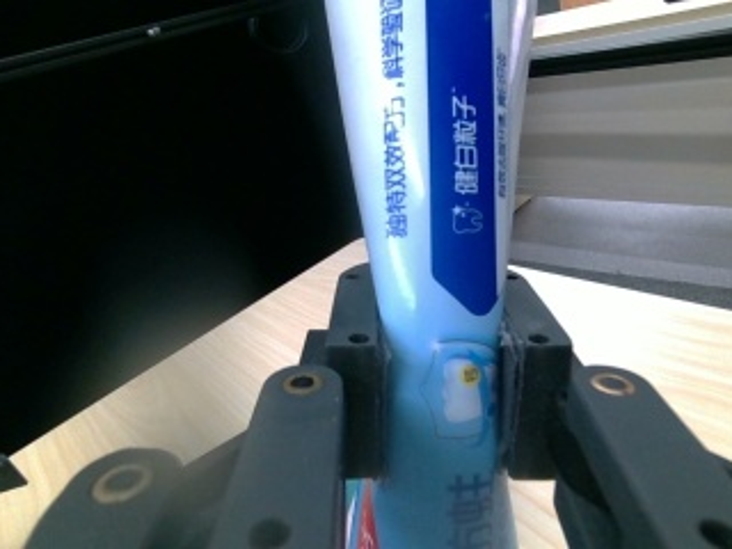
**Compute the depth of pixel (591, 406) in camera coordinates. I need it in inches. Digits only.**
2.7

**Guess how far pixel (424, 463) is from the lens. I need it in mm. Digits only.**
84

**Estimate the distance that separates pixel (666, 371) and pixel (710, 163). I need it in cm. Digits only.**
108.2

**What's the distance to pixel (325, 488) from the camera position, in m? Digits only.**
0.052

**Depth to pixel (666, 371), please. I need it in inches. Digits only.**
13.4

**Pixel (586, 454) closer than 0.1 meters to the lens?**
Yep

